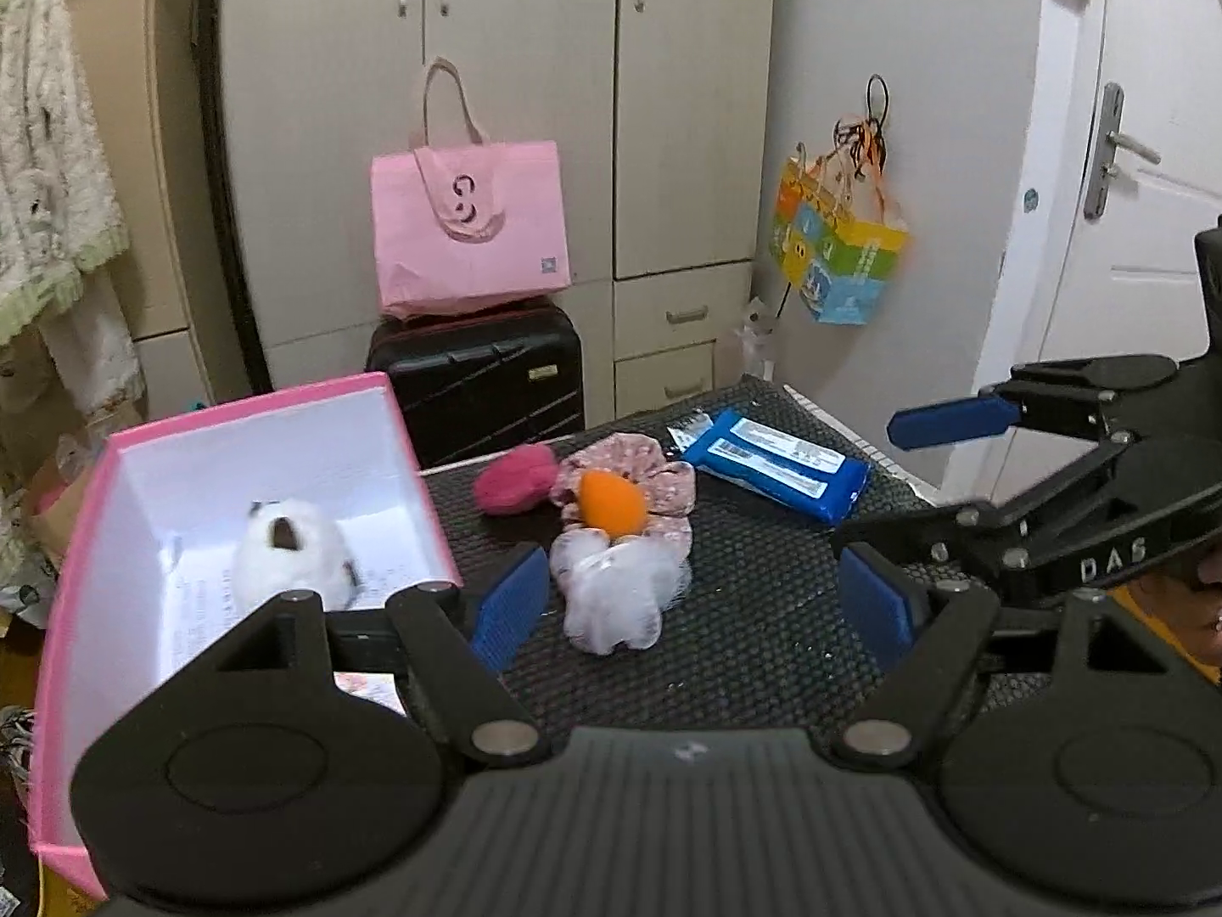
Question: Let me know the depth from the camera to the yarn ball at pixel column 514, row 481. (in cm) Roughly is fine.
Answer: Around 41 centimetres.

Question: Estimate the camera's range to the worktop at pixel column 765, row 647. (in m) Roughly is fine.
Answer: Around 0.34 metres.

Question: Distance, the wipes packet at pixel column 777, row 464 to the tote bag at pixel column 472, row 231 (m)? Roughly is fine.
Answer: Around 0.70 metres.

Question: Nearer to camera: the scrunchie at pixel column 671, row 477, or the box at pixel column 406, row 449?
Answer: The box.

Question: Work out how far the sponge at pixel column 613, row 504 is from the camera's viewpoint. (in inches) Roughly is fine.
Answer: Around 15 inches.

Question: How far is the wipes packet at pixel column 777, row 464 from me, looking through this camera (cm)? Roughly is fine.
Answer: Around 47 centimetres.

